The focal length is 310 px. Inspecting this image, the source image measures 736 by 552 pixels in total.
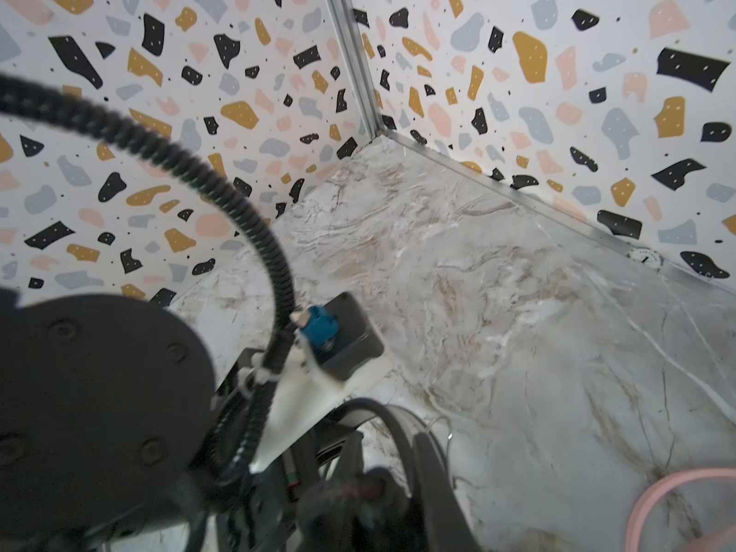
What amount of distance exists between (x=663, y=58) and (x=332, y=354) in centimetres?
39.7

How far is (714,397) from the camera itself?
0.954ft

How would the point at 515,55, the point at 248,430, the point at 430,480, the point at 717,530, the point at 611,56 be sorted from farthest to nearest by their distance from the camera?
the point at 515,55 > the point at 611,56 > the point at 717,530 > the point at 248,430 > the point at 430,480

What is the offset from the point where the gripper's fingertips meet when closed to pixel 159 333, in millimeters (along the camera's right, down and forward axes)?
(-72, -32, 10)

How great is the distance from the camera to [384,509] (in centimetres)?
6.9

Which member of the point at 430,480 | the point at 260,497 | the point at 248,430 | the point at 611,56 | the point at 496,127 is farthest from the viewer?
the point at 496,127

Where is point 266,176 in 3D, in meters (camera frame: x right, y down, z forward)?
(-0.209, -0.193, 0.657)

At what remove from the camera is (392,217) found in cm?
54.9

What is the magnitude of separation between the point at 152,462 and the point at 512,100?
51.4cm

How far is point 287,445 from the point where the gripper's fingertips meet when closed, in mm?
91

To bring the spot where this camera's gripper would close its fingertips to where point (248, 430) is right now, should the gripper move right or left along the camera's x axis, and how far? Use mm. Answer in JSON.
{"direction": "left", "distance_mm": 57}

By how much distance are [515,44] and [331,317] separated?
16.41 inches

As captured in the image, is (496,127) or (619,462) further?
(496,127)

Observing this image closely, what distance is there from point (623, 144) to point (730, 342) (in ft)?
0.768

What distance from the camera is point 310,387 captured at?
16.3 centimetres

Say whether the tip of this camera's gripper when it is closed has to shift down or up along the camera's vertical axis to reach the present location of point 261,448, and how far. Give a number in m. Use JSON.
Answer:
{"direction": "down", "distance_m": 0.034}

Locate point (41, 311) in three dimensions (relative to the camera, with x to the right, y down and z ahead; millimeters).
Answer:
(-89, 9, 91)

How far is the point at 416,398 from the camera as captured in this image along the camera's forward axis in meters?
0.379

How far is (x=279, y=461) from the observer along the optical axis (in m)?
0.170

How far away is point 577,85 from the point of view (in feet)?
1.143

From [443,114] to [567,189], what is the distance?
24.7cm

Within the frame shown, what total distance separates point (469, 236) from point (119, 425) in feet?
1.514

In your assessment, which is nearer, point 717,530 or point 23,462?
point 23,462

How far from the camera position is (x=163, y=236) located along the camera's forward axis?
1.968 ft

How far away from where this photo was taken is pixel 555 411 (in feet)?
1.075

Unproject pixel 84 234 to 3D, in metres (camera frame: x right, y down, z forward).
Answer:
(-0.456, -0.063, 0.531)

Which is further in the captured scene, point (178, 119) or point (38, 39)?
point (178, 119)
